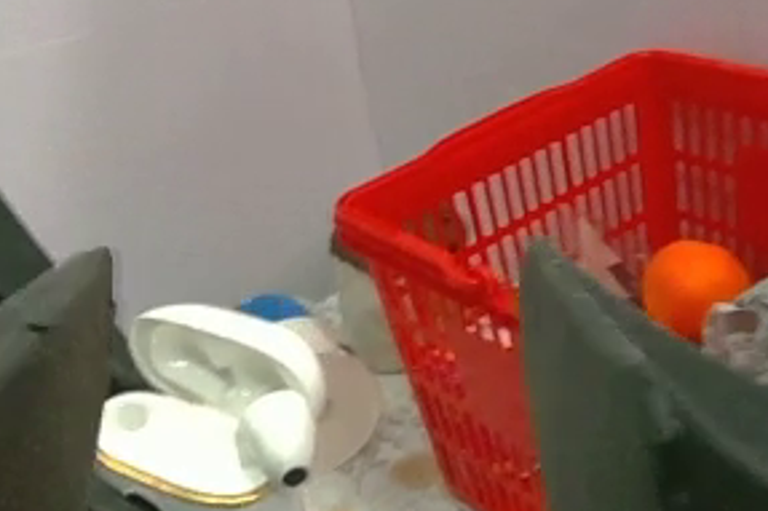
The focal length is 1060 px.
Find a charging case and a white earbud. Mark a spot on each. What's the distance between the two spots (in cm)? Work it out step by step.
Charging case: at (169, 456), depth ~ 21.3 cm
White earbud: at (276, 424), depth ~ 20.2 cm
Offset in the image plane ~ 2.4 cm
Depth offset = 21.3 - 20.2 = 1.1 cm
Straight-line distance = sqrt(offset in the image plane**2 + depth offset**2) = sqrt(2.4**2 + 1.1**2) = 2.6 cm
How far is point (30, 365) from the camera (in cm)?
10.7
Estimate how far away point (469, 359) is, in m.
0.627
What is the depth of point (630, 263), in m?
0.827
